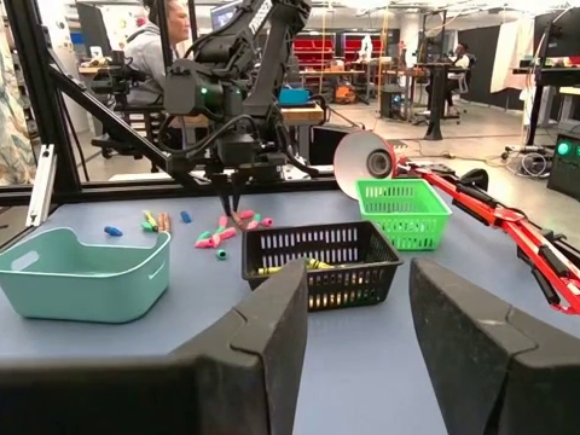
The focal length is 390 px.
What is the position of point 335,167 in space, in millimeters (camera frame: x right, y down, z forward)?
(86, -93, 729)

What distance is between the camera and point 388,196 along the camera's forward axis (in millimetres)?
622

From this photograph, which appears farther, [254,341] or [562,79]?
[562,79]

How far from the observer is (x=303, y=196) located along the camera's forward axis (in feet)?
2.431

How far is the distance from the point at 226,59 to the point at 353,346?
0.448 metres

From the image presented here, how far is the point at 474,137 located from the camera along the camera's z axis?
4182 mm

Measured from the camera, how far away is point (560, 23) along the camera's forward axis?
3.230 metres

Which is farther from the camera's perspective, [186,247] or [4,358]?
[186,247]

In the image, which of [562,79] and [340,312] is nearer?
[340,312]

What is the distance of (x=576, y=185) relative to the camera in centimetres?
295.9

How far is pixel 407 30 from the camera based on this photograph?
166.00 inches

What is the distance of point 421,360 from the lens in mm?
322

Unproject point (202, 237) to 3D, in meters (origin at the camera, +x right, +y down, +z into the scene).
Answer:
(-0.123, 0.028, 0.568)

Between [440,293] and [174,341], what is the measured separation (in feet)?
1.075

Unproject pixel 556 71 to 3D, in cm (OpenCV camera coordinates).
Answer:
(230.5, -126.2, 320.6)

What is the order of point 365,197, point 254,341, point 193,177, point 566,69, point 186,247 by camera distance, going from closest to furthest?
point 254,341 < point 186,247 < point 365,197 < point 193,177 < point 566,69

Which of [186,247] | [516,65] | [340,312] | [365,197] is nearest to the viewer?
[340,312]

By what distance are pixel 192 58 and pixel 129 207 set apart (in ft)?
0.921

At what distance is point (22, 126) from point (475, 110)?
4.622 metres

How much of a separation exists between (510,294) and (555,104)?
418.8 centimetres

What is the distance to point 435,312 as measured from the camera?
0.083m

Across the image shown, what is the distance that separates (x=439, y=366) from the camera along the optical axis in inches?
3.28

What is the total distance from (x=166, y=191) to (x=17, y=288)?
0.393m
